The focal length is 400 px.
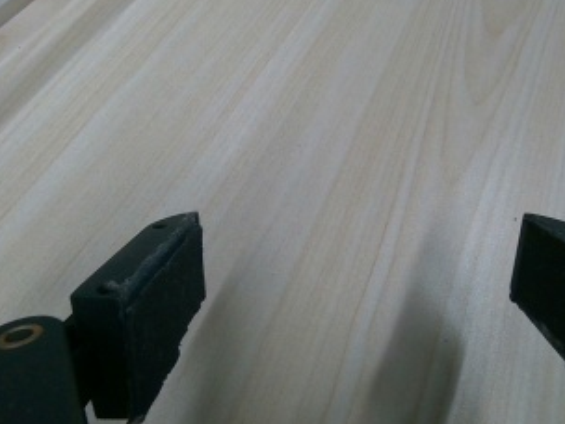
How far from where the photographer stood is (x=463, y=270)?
0.12 meters

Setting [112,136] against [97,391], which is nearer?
[97,391]

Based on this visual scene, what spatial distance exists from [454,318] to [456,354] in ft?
0.03

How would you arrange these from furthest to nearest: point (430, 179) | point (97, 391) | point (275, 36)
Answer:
point (275, 36) > point (430, 179) > point (97, 391)

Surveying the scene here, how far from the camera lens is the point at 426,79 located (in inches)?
6.17

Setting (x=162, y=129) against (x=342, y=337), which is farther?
(x=162, y=129)

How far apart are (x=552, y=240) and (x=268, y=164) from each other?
0.09 metres

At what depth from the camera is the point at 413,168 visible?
13.8cm

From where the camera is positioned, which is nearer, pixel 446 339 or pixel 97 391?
pixel 97 391

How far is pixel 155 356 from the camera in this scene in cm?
7.4

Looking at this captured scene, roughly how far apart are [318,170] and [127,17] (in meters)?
0.10

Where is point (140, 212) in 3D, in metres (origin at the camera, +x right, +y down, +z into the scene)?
(-0.043, 0.000, 0.127)

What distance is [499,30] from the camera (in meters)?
0.17

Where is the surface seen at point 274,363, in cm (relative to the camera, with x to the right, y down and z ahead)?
(-0.2, 4.1, 10.9)

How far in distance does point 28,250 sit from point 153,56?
8.0 centimetres

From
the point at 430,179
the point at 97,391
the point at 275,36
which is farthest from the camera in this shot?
the point at 275,36

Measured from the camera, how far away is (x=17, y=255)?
12.0 centimetres

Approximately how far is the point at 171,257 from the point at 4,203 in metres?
0.08

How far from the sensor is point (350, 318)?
11.5 cm

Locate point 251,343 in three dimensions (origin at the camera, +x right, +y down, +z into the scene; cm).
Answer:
(-0.8, 3.6, 11.1)

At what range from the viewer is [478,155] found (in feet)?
0.47

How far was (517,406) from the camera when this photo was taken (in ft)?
0.35

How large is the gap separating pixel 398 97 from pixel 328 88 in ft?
0.09
